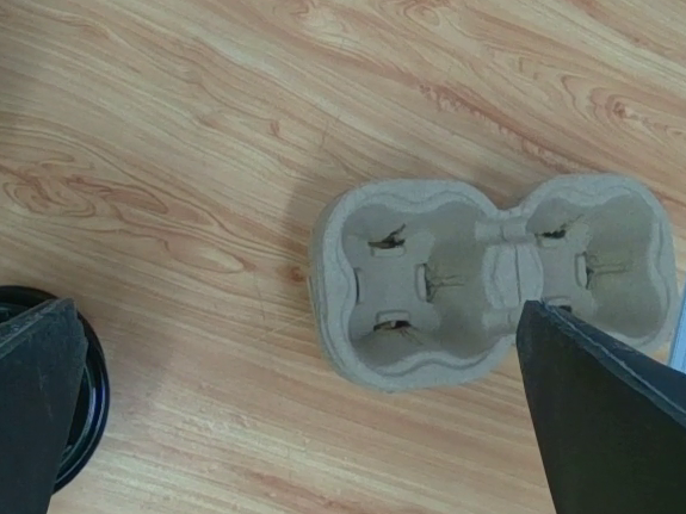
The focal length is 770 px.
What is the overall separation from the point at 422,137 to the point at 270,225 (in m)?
0.111

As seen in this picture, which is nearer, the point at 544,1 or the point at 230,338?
the point at 230,338

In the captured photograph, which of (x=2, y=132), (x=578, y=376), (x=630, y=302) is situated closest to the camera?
(x=578, y=376)

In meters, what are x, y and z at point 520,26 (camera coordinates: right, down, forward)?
(0.114, -0.149, 0.499)

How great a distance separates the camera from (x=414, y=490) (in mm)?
451

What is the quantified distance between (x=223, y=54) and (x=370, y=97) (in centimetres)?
9.1

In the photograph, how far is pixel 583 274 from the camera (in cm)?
47.2

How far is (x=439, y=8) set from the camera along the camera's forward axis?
1.568 feet

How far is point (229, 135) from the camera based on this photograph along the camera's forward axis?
42.4cm

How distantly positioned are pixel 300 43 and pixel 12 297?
0.735 feet

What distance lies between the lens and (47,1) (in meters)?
0.392

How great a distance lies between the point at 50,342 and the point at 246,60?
325 millimetres

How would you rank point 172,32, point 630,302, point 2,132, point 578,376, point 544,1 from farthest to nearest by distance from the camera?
point 544,1, point 630,302, point 172,32, point 2,132, point 578,376

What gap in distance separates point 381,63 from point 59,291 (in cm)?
22.7

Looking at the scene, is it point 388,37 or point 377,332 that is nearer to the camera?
point 377,332

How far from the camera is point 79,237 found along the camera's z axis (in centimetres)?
39.1

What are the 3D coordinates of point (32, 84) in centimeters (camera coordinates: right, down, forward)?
(-16.1, -9.0, 38.7)

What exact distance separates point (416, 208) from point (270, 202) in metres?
0.086

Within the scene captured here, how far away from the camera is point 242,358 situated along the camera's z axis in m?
0.419

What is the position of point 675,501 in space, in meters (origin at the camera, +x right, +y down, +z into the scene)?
(0.038, 0.028, 0.091)

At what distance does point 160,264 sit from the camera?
15.98 inches

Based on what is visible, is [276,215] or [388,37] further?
[388,37]

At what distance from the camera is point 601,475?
4.47 inches
